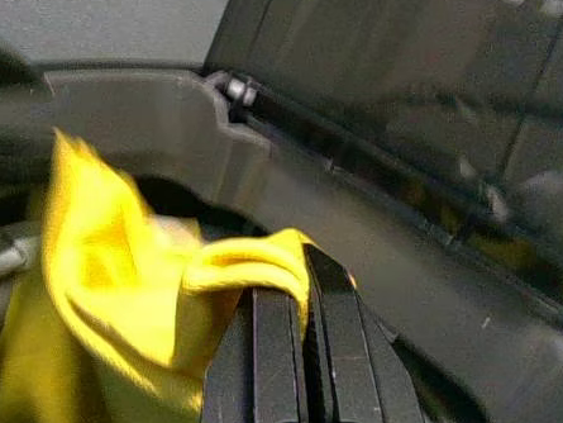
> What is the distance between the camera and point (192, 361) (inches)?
3.8
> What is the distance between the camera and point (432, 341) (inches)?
13.4
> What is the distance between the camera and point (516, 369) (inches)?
12.2
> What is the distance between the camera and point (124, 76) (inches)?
14.7
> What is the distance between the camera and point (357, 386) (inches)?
2.8
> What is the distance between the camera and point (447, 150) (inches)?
13.8
